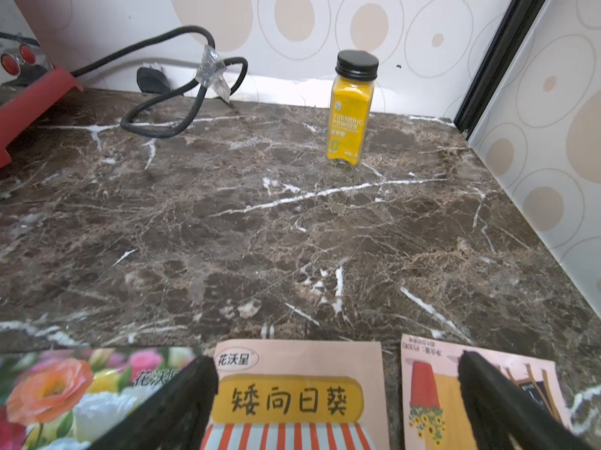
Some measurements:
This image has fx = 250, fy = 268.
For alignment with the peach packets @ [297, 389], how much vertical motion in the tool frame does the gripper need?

A correction of 6.7 cm down.

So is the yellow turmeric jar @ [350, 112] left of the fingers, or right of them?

Right, no doubt.

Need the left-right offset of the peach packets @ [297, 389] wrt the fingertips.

From here, 2.5 cm to the left.

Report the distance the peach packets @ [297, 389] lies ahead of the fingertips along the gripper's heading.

3.3 cm.

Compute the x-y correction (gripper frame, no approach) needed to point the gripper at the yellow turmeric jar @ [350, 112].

It's 1.3 cm to the right and 6.6 cm up.

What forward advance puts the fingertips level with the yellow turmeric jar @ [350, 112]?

Around 22.4 cm forward.

